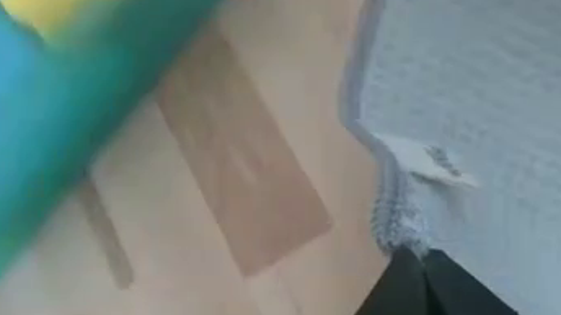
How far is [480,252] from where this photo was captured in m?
0.192

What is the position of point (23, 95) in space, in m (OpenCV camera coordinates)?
(-0.102, -0.025, 0.231)

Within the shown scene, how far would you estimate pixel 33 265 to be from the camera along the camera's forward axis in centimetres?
25.9

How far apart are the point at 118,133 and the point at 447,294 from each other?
21.7 centimetres

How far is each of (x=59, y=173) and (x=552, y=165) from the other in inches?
8.51

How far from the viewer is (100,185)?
0.859ft

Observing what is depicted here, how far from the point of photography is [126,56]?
0.245 m

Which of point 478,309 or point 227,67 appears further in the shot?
point 227,67

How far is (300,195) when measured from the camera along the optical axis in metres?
0.233

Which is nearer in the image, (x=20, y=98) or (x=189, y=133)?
(x=20, y=98)

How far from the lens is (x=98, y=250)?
25.2 centimetres

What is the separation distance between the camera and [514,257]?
0.628ft

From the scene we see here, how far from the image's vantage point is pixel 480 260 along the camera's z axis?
0.191m

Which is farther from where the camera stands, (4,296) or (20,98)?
(4,296)

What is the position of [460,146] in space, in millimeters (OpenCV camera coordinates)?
(73, -5, 207)

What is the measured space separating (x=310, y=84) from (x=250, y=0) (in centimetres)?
5.7
